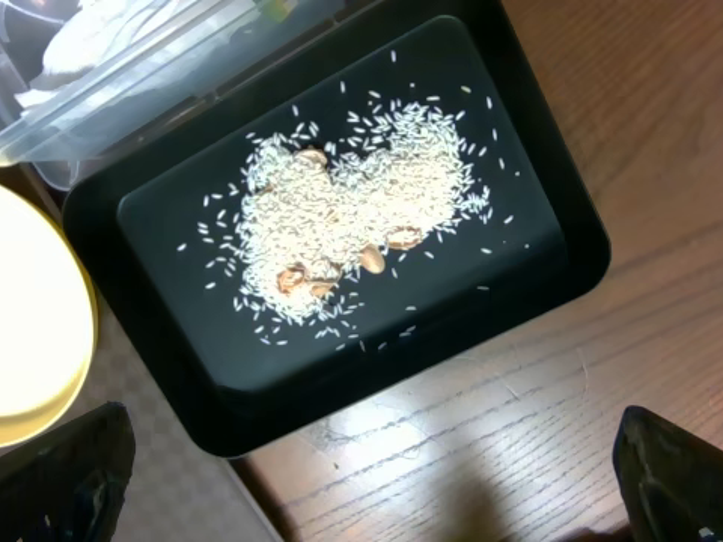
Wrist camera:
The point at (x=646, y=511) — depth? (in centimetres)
8.4 cm

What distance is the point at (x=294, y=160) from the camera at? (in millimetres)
301 mm

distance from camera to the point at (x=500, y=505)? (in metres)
0.340 m

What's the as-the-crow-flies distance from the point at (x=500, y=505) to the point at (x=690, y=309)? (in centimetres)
18.2 cm

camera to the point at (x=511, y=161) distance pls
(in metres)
0.292 m

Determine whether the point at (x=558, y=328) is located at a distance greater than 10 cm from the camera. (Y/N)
Y

